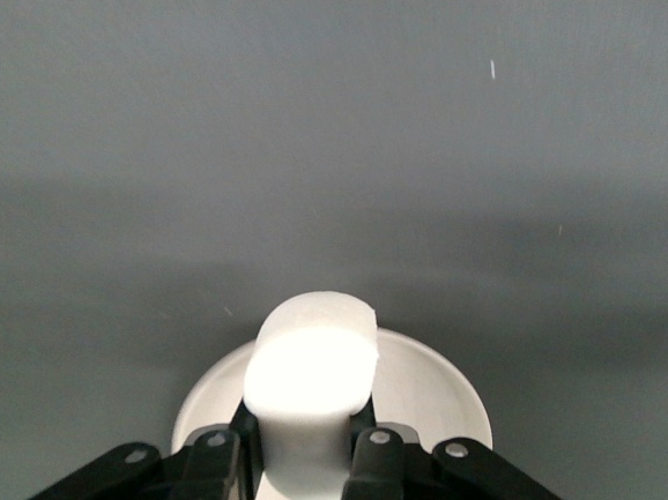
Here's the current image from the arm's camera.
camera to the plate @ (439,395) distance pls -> Approx. 29.0 cm
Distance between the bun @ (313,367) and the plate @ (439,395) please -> Approx. 18.4 cm
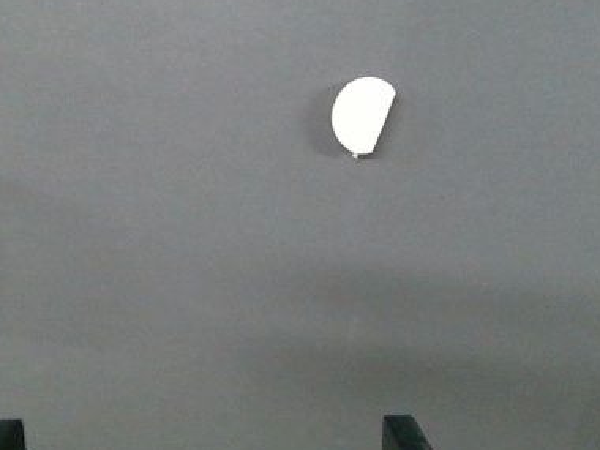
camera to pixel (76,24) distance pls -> Approx. 51.9 cm
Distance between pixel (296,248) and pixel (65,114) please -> Approx. 24.1 cm
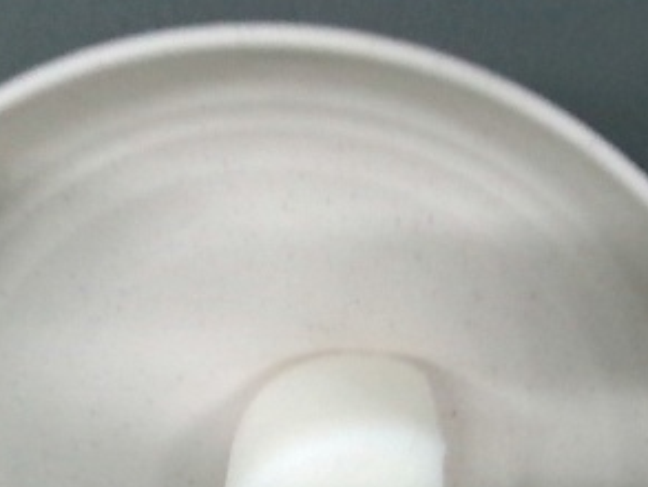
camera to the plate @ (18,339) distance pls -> Approx. 17.9 cm
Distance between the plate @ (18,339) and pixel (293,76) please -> Approx. 8.0 cm
